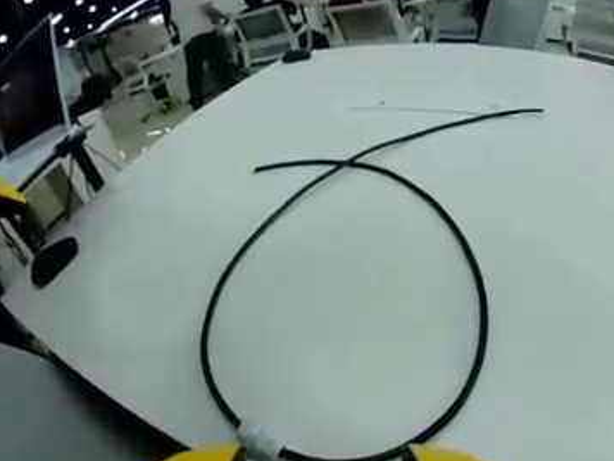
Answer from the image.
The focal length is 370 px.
Give me the depth of the spot at pixel 390,365. I need it in centimeters. A rough figure will do. 23
How much distance separates the camera from the spot at pixel 64,271? I need it in centimeters. A rough figure will do. 46
Depth reading at the spot at pixel 594,353? I need it in centimeters. A rough figure will do. 19
When you look at this photo, can you tell me which of the two, the spot at pixel 119,78 or the spot at pixel 390,78, is positioned farther away from the camera that took it? spot at pixel 119,78
I need to know: is the spot at pixel 180,334 over 60 centimeters from the camera? No.
Need depth of the spot at pixel 69,315 from the camera. I need it in centimeters. A rough figure will do. 38
